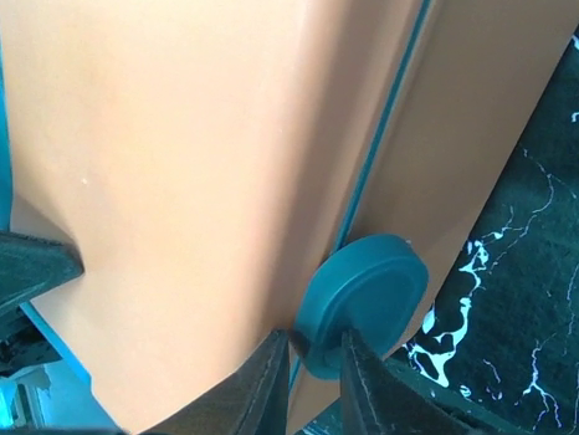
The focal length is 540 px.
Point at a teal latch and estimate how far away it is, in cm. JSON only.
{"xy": [367, 287], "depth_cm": 14.2}
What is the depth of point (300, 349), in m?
0.149
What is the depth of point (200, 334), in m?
0.151
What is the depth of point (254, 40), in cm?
10.6
